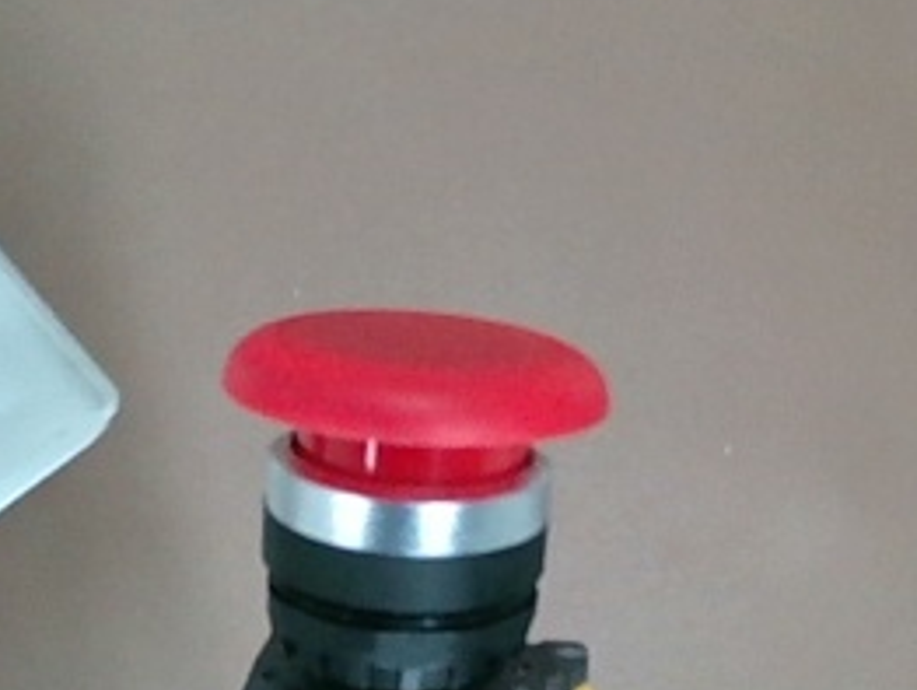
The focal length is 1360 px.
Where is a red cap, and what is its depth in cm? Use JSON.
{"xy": [407, 404], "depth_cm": 13.4}
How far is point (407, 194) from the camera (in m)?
0.474
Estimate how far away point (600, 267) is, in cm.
48.4
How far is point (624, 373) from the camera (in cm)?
48.3
